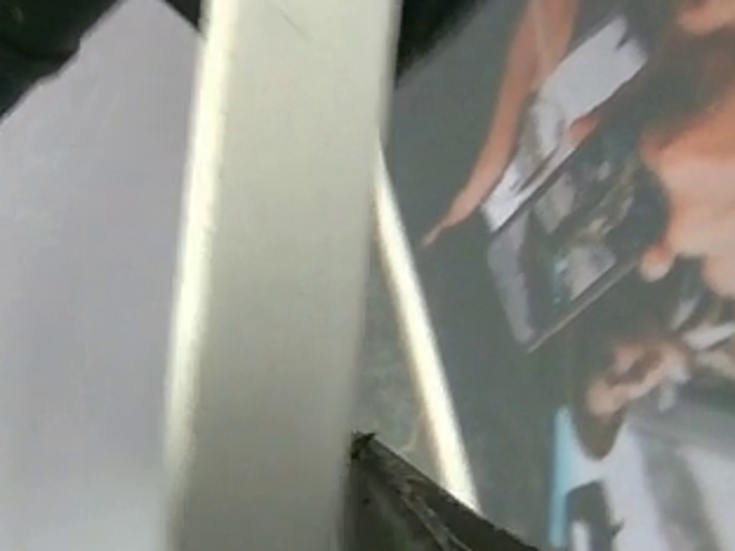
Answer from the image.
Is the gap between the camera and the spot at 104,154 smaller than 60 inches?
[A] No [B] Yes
B
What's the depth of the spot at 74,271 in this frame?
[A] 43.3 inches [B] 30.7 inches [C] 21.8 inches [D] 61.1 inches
B
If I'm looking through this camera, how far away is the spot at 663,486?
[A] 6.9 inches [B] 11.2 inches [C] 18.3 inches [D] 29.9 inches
C
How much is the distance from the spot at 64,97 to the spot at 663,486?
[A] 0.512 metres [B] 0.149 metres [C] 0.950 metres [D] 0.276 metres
A
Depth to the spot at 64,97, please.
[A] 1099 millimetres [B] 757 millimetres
B
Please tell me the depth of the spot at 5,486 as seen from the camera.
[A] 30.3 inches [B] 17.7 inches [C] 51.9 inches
A
